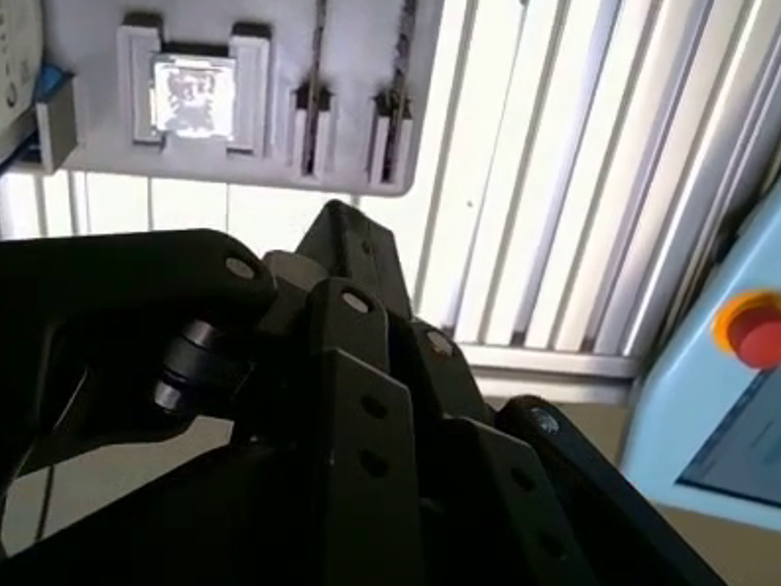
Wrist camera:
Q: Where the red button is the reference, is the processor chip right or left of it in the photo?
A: left
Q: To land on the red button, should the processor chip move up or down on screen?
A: down
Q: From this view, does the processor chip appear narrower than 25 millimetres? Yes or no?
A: no
